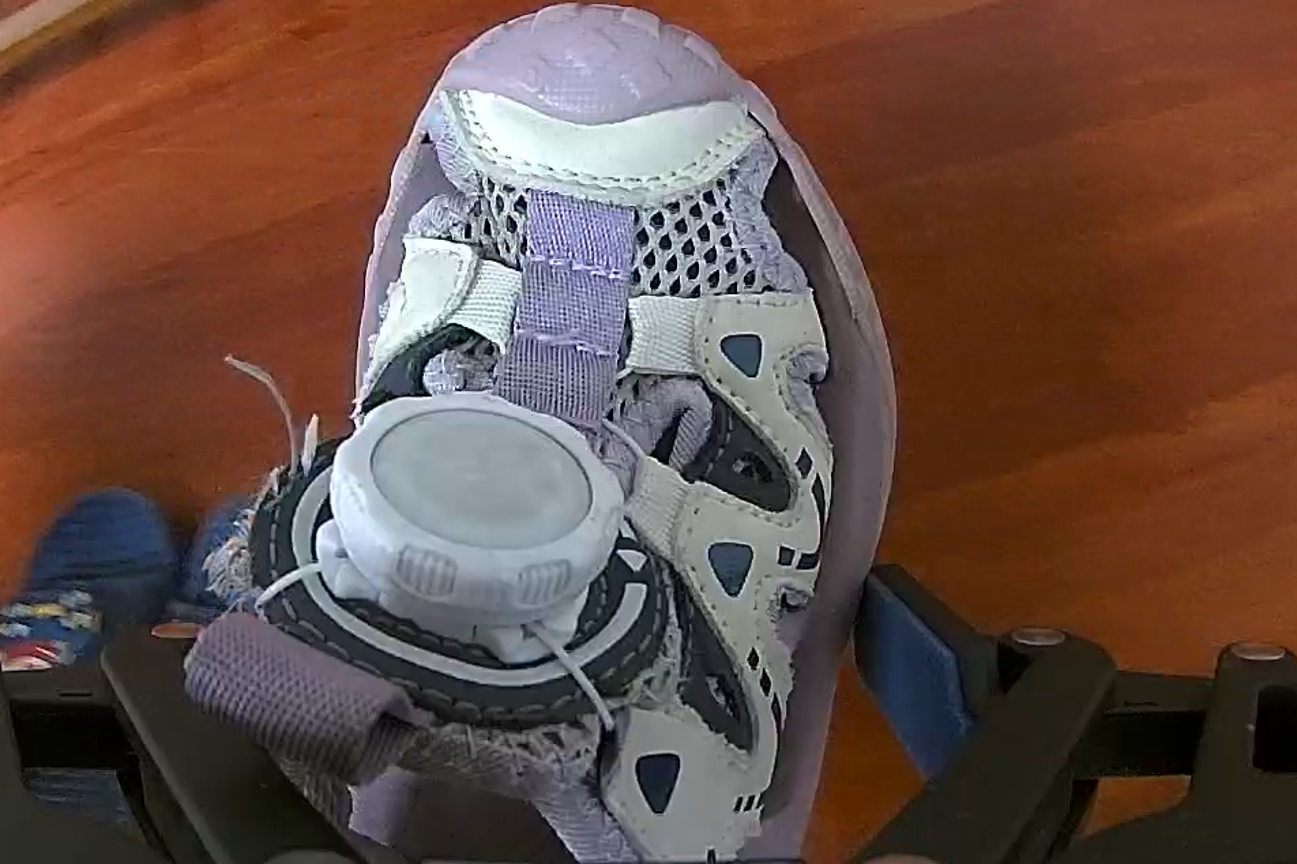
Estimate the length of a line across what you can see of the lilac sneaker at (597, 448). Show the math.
True size ≈ 7.0 cm
Endpoints: (359, 390), (880, 518)
Size in pixels = sqrt((880 - 359)^2 + (518 - 390)^2) = 536 px
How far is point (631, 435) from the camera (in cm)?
11.6
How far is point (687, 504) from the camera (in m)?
0.112
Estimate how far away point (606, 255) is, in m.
0.124
